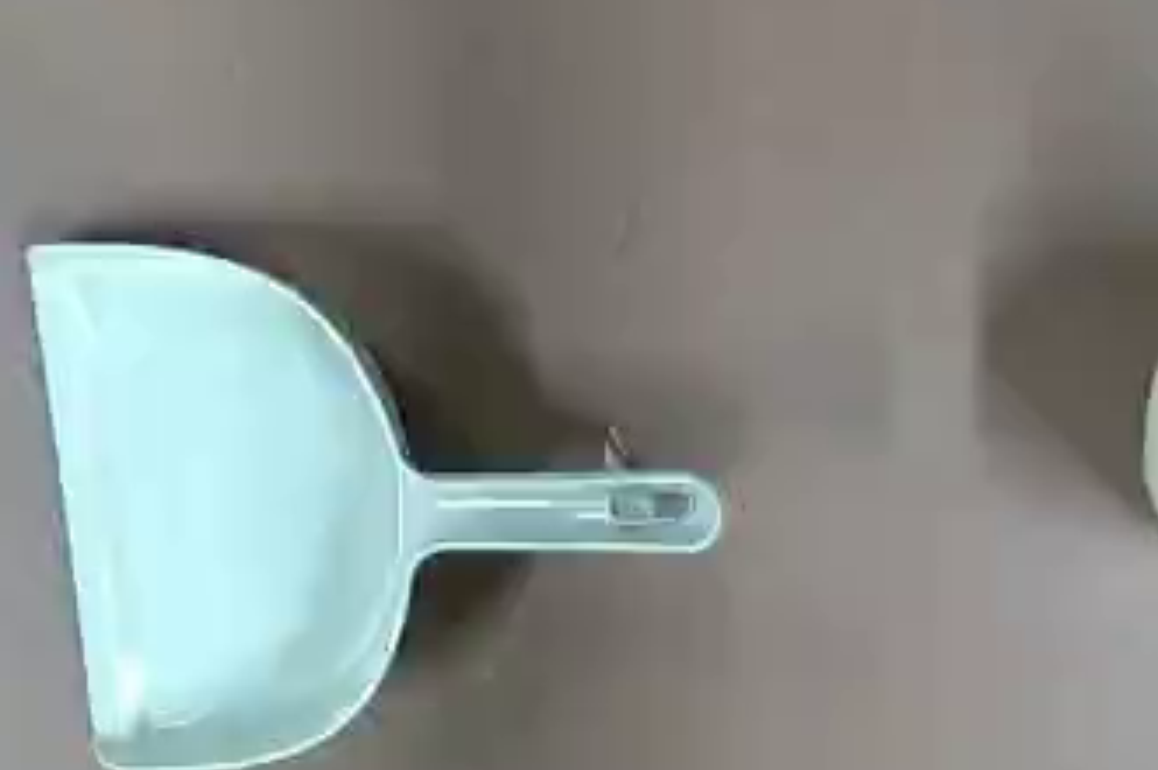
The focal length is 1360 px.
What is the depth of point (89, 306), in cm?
58.0
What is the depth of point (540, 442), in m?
0.596
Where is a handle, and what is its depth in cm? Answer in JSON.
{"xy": [463, 512], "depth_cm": 54.8}
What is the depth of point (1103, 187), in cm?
57.9
